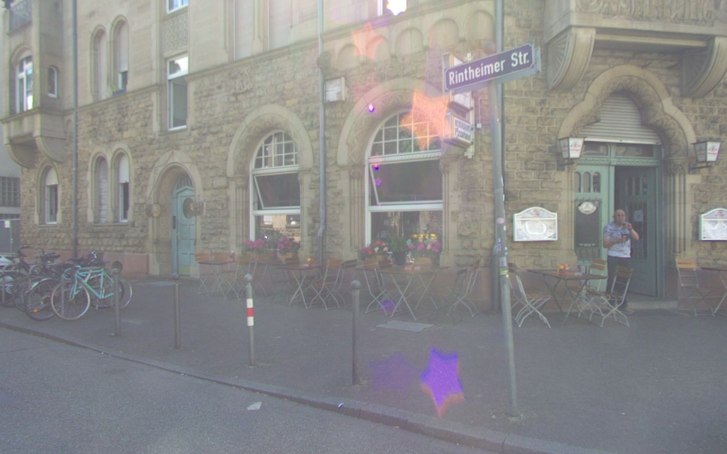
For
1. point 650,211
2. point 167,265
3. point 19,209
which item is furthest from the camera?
point 19,209

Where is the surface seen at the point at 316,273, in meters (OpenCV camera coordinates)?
(-0.97, 0.94, 10.45)

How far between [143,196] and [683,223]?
13194 millimetres

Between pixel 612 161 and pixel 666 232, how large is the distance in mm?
1600

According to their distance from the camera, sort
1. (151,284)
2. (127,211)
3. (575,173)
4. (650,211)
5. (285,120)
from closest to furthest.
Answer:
(575,173) → (650,211) → (285,120) → (151,284) → (127,211)

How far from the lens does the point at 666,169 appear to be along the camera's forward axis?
29.0ft

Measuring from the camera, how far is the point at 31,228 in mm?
18637

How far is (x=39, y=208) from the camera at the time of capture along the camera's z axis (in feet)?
60.7

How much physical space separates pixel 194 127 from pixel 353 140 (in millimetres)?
5116

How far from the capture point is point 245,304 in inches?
377

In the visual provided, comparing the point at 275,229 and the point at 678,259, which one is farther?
the point at 275,229

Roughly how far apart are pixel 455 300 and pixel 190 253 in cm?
829

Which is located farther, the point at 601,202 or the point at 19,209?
the point at 19,209

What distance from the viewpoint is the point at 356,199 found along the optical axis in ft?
32.6

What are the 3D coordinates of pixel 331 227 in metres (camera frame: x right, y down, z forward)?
(-0.67, 0.00, 10.25)

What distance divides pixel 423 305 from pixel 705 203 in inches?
207

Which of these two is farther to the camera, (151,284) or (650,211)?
(151,284)

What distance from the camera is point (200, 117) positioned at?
12.8 m

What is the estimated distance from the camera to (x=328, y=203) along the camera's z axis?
10.3 meters

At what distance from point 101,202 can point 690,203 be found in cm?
1592

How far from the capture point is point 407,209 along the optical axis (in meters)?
9.54

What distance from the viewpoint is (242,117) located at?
1181cm

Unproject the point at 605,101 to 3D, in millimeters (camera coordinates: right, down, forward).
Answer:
(4198, -2120, 8536)
